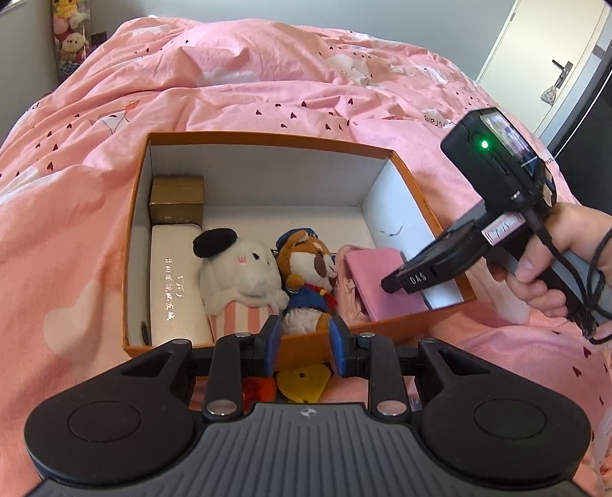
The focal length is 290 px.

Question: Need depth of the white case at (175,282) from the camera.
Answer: 26.0 cm

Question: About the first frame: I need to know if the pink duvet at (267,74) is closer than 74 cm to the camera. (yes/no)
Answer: Yes

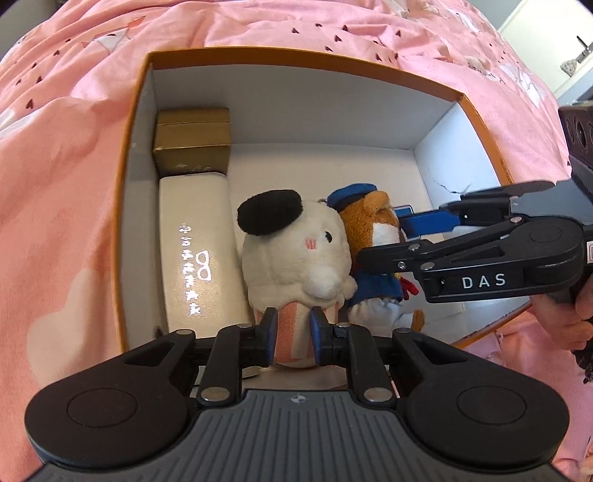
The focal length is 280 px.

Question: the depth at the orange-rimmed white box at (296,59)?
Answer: 17.5 cm

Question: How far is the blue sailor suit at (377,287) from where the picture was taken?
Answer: 18.6 cm

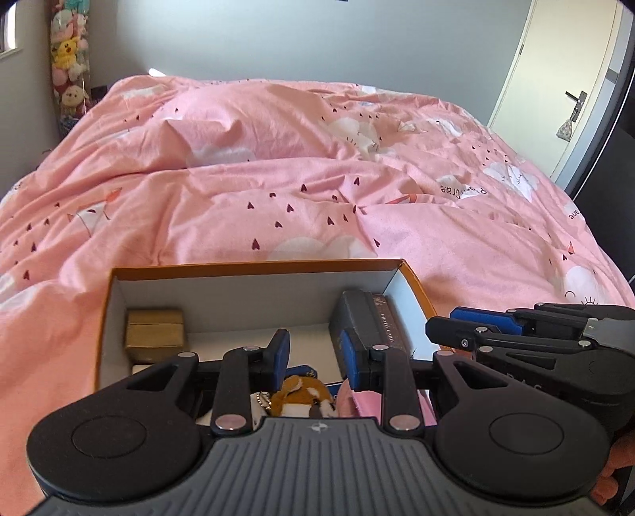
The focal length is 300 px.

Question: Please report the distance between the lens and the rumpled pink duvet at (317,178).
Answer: 51.6 cm

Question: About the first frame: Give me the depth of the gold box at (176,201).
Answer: 28.1 cm

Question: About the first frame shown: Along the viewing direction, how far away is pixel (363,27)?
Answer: 157.1 cm

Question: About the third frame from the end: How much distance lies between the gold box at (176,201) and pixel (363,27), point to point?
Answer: 206.2 cm

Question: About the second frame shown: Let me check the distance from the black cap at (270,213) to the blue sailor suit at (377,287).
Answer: 9.0 cm

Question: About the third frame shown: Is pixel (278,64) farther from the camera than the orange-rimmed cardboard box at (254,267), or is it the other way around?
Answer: Pixel (278,64)

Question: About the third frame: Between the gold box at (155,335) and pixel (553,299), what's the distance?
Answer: 46.2 cm

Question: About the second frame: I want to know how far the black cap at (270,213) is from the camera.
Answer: 15.7 cm

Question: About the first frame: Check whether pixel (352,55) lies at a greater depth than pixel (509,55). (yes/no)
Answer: No

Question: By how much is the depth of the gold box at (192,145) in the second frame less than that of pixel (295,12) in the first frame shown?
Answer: 125.3 cm

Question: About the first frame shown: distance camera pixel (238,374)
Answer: 7.5 cm

